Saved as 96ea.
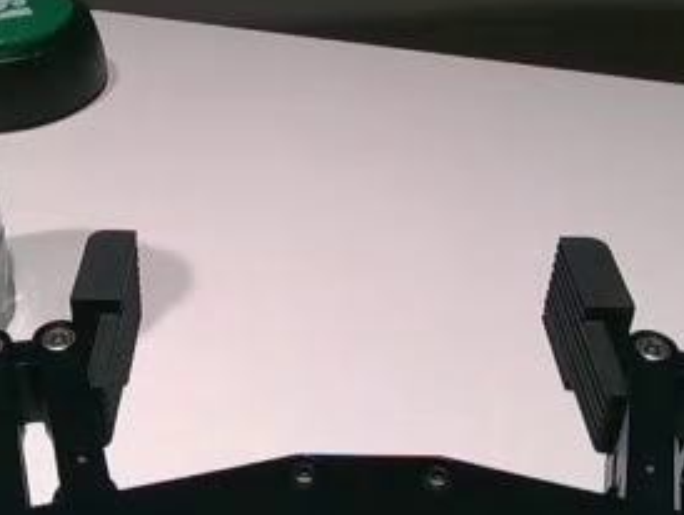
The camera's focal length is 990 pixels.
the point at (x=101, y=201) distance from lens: 13.4 in.
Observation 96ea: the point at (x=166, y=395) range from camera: 10.6 in.
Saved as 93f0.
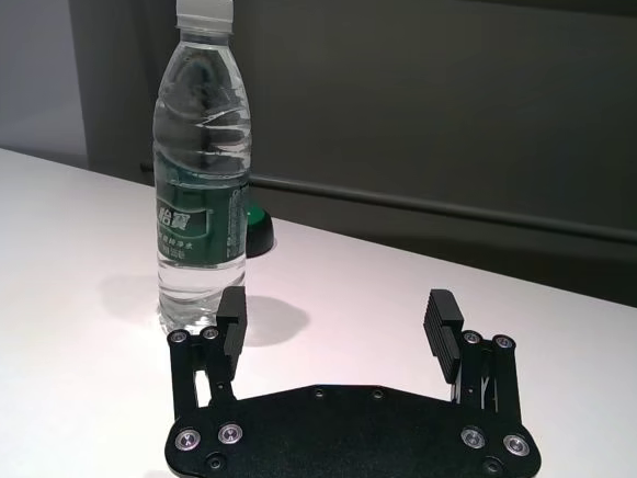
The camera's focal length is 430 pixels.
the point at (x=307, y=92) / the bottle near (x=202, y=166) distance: 27.2 in.
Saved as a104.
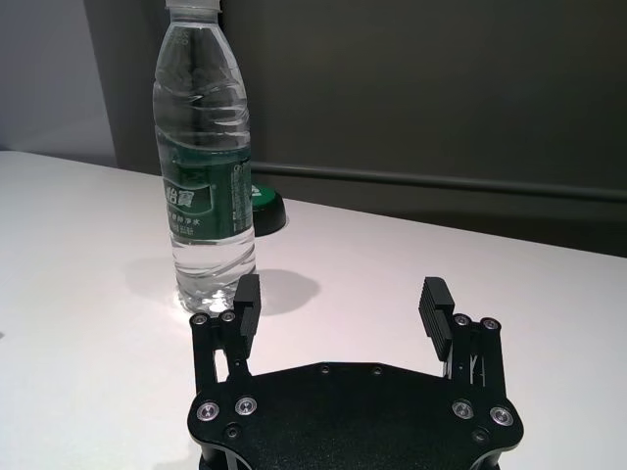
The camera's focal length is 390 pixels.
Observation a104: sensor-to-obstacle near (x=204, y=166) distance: 9.5 in.
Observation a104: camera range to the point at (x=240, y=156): 10.0 in.
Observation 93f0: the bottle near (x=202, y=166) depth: 10.1 in.
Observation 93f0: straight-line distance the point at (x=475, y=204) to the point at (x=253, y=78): 21.2 in.
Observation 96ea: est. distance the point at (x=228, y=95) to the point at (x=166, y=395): 6.6 in.
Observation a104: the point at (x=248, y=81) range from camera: 35.1 in.
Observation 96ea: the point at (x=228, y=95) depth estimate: 15.9 in.
